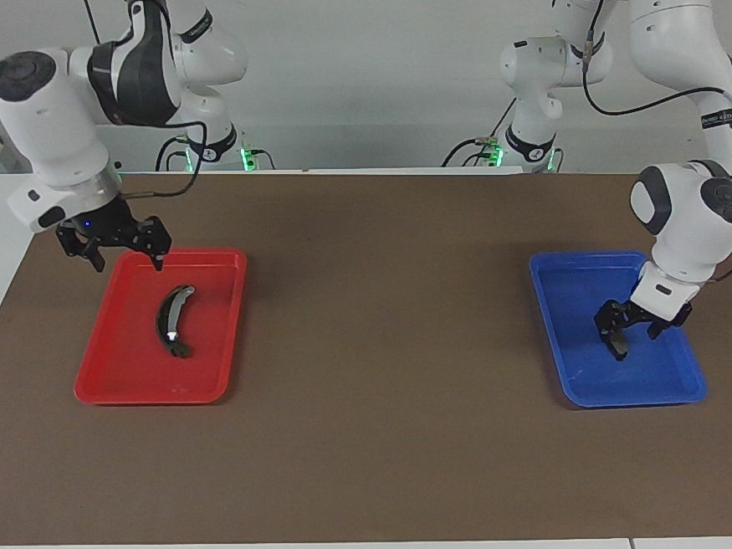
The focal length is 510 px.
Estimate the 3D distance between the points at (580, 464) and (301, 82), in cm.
144.2
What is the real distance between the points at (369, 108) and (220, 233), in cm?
93.5
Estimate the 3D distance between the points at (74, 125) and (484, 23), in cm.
138.0
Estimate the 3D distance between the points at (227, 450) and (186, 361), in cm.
18.8
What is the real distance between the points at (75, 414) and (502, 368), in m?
0.760
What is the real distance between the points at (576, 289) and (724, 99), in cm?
42.8
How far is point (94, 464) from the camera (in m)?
0.841
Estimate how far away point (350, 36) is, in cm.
162.0
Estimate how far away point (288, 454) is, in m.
0.858
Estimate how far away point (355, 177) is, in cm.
124.1
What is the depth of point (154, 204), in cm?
117.0
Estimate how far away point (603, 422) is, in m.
0.897
